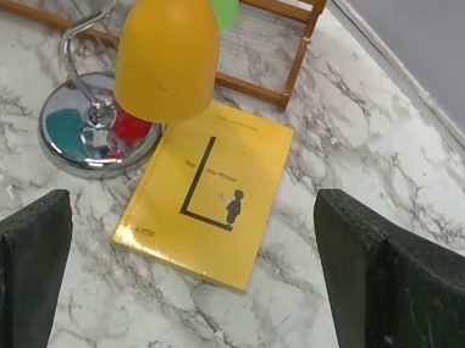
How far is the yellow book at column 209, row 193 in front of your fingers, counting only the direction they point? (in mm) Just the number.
217

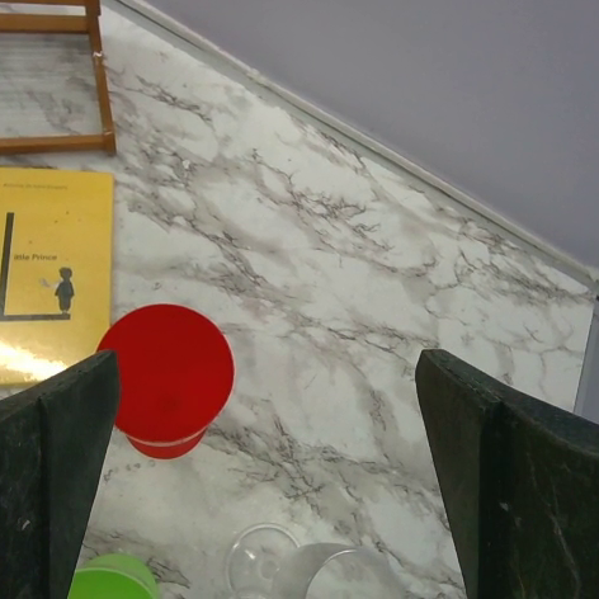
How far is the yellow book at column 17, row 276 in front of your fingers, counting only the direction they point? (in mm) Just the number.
221

